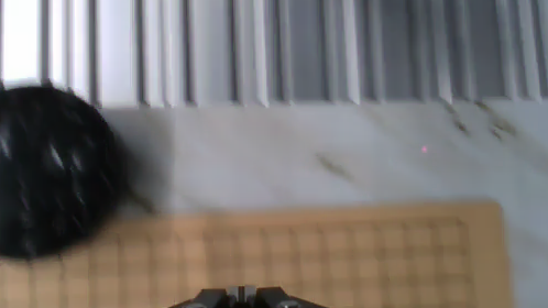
- distance from pixel (x=214, y=272) to pixel (x=225, y=259) (centimetres): 1.4
- Euclidean pixel (x=140, y=216)–pixel (x=66, y=10) (centimetres): 18.8
- distance camera to pixel (x=66, y=10) (centimetres): 42.2
- camera range to pixel (x=504, y=73) (centimetres): 44.9
